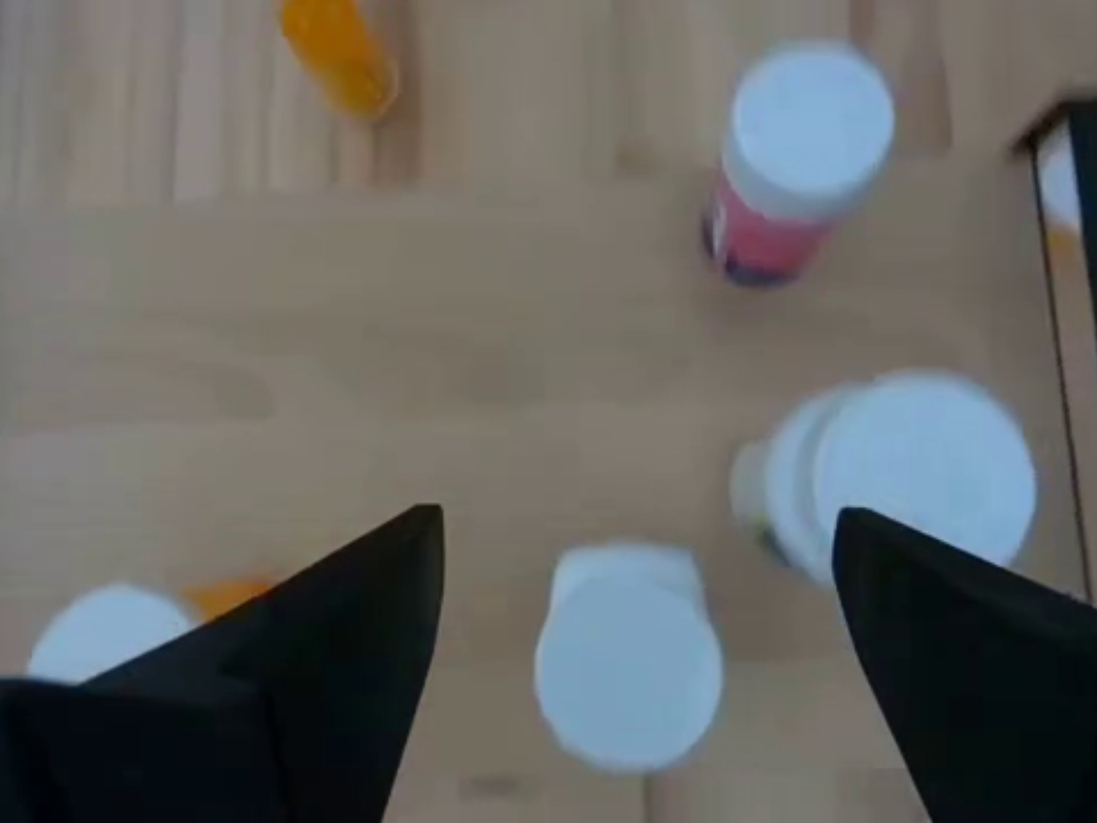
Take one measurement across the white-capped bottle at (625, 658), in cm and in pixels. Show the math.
True size ≈ 3.9 cm
Edge pixels: (535, 658), (723, 658)
Size in pixels = 723 − 535 = 188 px
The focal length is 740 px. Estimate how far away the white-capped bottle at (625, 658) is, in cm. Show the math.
Depth = focal length × true size ÷ size in pixels = 740 × 3.9 ÷ 188 = 15.4 cm
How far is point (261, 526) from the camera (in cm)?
24.5
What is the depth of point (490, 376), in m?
0.250
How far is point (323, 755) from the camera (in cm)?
6.6
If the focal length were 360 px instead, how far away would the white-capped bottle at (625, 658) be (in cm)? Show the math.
Depth = focal length × true size ÷ size in pixels = 360 × 3.9 ÷ 188 = 7.5 cm
